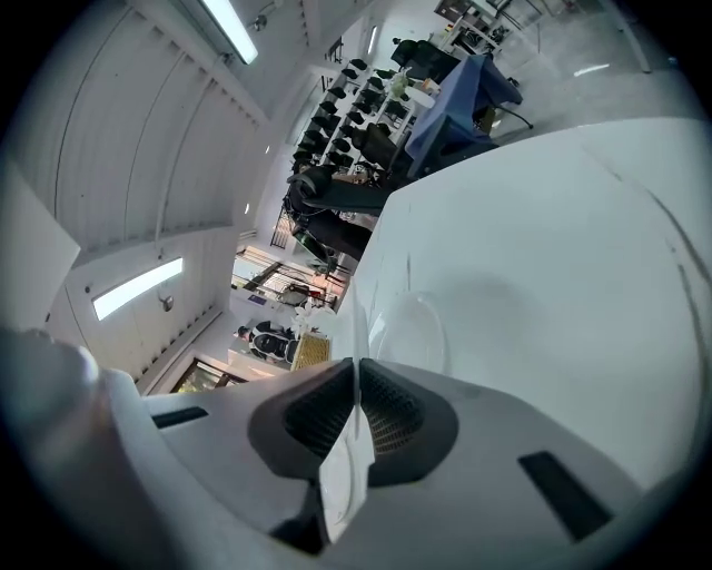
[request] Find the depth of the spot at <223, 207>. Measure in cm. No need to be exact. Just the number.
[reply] 237
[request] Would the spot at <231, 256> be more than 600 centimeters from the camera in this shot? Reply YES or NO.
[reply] NO.
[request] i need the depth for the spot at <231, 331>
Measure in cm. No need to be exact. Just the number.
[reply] 285
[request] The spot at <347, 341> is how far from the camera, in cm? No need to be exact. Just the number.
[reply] 40
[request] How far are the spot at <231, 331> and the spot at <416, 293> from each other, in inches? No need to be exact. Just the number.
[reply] 153
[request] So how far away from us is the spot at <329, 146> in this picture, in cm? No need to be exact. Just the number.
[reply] 204
